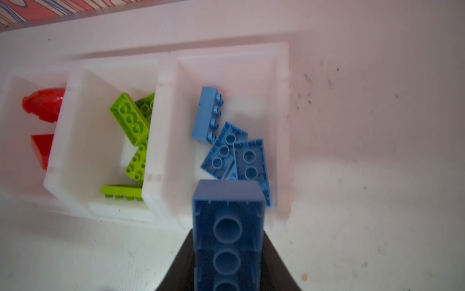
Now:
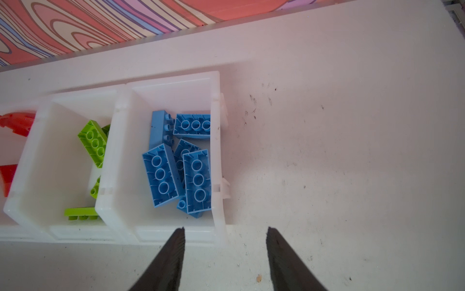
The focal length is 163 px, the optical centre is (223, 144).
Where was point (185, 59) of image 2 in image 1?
[226, 24]
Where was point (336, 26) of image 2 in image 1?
out of view
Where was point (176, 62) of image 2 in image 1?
[215, 27]
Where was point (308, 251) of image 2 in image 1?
[363, 257]
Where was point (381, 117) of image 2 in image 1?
out of view
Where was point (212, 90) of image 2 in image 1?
[279, 67]
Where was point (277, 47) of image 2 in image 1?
[343, 14]
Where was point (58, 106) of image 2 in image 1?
[90, 74]
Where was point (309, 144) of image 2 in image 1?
[374, 140]
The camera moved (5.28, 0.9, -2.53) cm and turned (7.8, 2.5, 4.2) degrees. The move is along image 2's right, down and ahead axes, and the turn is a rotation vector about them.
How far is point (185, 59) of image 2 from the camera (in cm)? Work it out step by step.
Match in image 1: (226, 24)
Lens distortion: small, but non-square pixels can throw off triangulation
Depth by eye ≈ 30.9 cm
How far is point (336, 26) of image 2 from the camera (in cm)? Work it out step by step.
Match in image 1: out of view, so can't triangulate
Depth by eye ≈ 27.3 cm
